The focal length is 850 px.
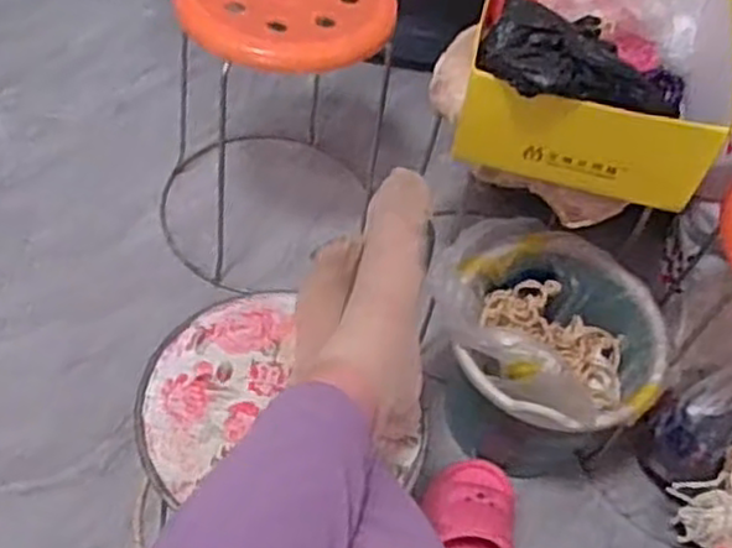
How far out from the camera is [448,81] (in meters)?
1.024

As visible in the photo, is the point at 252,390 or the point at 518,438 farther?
the point at 518,438

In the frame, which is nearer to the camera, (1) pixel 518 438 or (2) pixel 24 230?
(1) pixel 518 438

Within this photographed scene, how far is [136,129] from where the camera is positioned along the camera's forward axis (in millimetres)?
1504

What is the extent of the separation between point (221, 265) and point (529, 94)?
0.649 metres

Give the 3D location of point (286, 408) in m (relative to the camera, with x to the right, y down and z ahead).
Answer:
(-0.061, 0.100, 0.631)

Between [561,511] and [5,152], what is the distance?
3.561ft

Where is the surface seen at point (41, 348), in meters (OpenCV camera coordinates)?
(-0.480, 0.108, 1.211)

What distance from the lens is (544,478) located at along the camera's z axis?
1185 millimetres

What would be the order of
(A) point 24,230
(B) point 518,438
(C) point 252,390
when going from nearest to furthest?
(C) point 252,390, (B) point 518,438, (A) point 24,230

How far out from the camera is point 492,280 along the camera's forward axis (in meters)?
1.075

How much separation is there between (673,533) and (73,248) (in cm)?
96.3

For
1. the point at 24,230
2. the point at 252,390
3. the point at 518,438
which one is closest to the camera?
the point at 252,390

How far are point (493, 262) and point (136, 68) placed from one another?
2.929ft

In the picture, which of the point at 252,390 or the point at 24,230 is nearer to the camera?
the point at 252,390

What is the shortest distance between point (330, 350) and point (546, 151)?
323 mm

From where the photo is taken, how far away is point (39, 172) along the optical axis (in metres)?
1.431

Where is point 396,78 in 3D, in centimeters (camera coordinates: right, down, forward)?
(5.2, -37.1, 160.5)

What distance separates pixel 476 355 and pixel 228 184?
589 millimetres

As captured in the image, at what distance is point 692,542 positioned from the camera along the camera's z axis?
3.587ft

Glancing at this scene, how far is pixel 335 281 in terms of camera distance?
782mm

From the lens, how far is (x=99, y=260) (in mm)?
1329

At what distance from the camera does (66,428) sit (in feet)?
3.717
